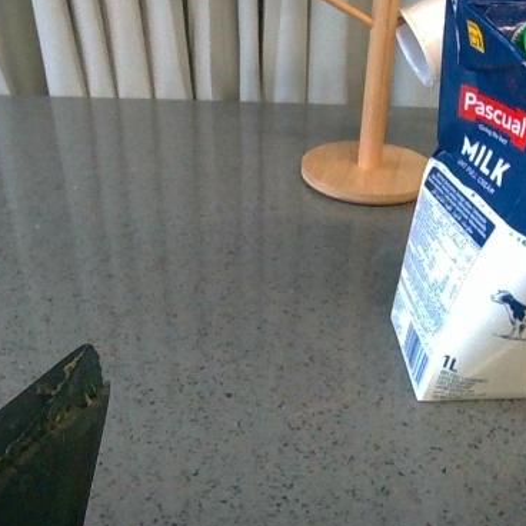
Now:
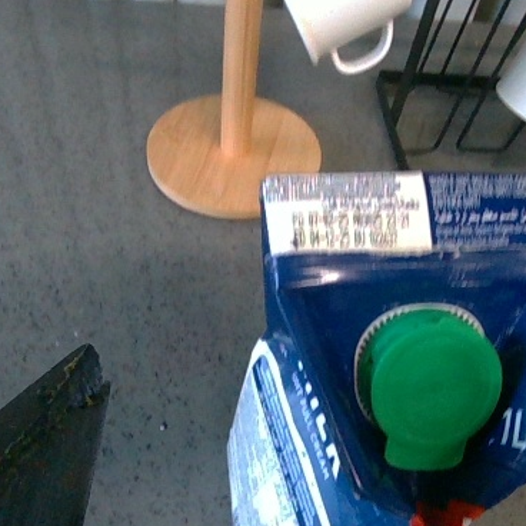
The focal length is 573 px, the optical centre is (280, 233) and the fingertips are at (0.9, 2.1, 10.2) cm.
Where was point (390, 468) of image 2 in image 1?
out of view
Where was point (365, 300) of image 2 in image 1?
[514, 12]
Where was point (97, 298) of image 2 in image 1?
[275, 241]
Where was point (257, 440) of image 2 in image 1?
[432, 224]
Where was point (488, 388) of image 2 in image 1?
out of view
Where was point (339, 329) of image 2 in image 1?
[502, 25]
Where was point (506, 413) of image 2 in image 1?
out of view
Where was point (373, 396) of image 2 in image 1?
out of view
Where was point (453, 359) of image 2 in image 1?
out of view
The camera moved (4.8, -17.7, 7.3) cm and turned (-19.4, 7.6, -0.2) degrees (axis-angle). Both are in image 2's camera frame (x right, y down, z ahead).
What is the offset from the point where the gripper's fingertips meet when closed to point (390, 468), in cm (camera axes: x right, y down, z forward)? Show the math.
Same point in image 1: out of view, so can't triangulate
Estimated depth ≈ 12.0 cm
Right of the camera = (x - centre x) × depth / focal length = (390 - 280) × 12.0 / 573 = 2.3 cm
Down from the camera = (y - centre y) × depth / focal length = (468 - 233) × 12.0 / 573 = 4.9 cm
Offset = (right, down, depth) - fingertips = (2.3, 4.9, 12.0) - (0.9, 2.1, 10.2) = (1.4, 2.8, 1.8) cm
Between the fingers? no
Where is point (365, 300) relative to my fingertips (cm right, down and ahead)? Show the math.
Same point in image 1: (514, 12)
Lens distortion: small
With the camera's turn undone = (514, 12) rotated by (19.4, -7.6, 0.2) degrees = (470, -235)
Parallax in y = -235 - 300 = -535 px
Pixels from centre = -235 - 233 = -468 px
Depth = (focal length × move down - pixels from centre × move ahead) / parallax = (573 × (-17.7) - (-468) × 7.3) / (-535) = (-10142.1 - (-3416.4)) / (-535) = -6725.7 / (-535) = 12.6 cm
Right of the camera = (x - centre x) × depth / focal length = (365 - 280) × 12.6 / 573 = 1.9 cm
Down from the camera = (y - centre y) × depth / focal length = (300 - 233) × 12.6 / 573 = 1.5 cm
Offset = (right, down, depth) - fingertips = (1.9, 1.5, 12.6) - (0.9, 2.1, 10.2) = (1.0, -0.6, 2.4) cm
Between the fingers? no
